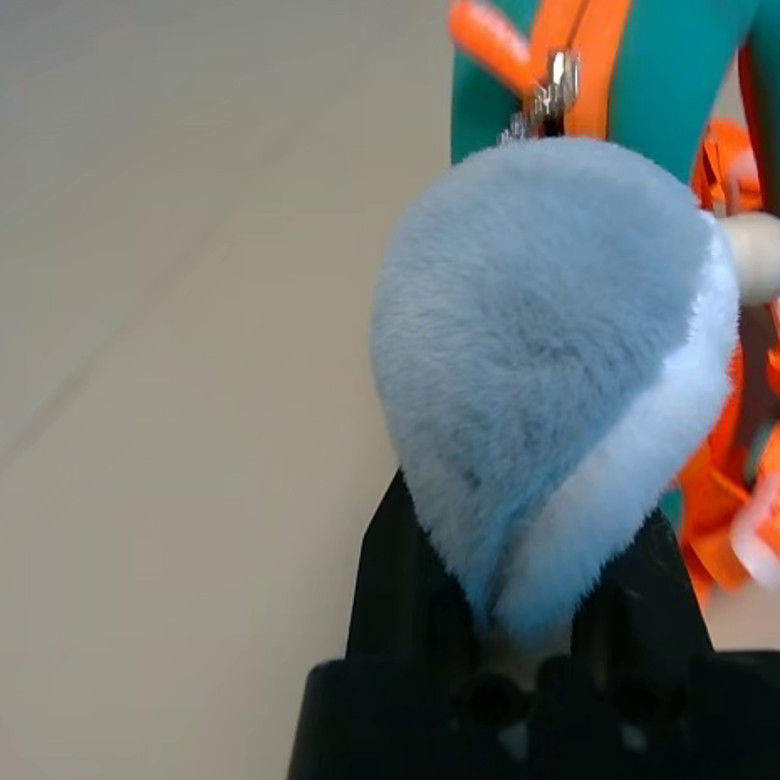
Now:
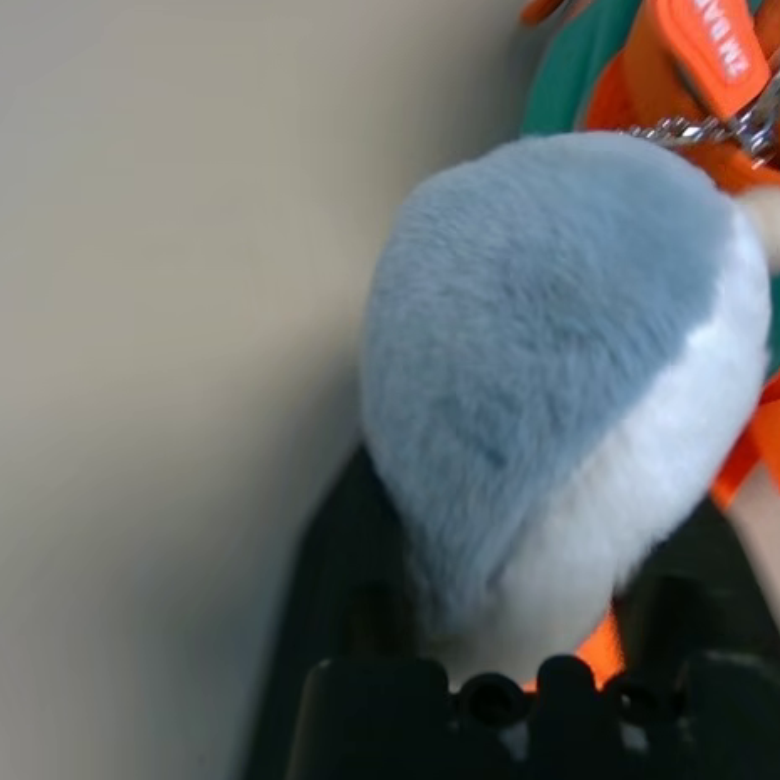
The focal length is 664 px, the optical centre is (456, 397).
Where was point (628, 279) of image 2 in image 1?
moved
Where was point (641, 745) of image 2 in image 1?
on the gripper
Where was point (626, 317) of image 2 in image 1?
moved
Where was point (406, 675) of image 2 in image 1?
on the gripper
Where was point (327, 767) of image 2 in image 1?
on the gripper
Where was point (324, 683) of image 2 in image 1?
on the gripper
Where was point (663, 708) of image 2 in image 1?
on the gripper
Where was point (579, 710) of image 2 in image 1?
on the gripper
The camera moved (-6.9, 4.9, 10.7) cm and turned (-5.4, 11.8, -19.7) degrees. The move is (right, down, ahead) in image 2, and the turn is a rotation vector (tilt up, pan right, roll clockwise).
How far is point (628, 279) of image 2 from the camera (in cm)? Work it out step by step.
Same point in image 1: it moved, so can't triangulate
Depth by eye ≈ 8.6 cm
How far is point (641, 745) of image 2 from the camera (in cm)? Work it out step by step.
Same point in image 1: it moves with the camera, so can't triangulate
Depth by eye ≈ 5.9 cm
